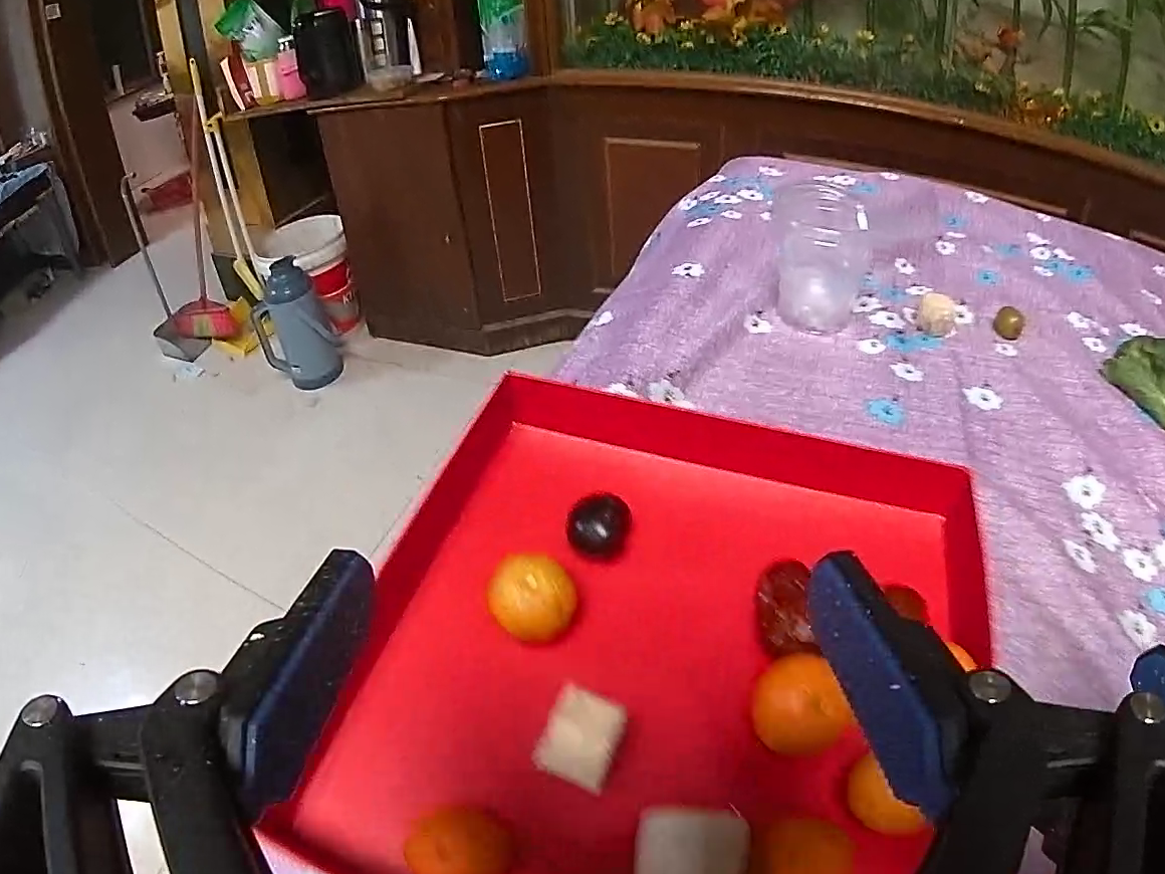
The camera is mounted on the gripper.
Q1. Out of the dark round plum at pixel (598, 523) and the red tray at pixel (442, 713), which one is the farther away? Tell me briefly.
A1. The dark round plum, by depth.

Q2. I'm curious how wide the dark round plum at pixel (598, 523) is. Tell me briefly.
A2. Around 26 mm, I'd say.

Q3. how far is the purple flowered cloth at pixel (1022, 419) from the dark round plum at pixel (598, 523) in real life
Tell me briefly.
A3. My estimate is 278 mm.

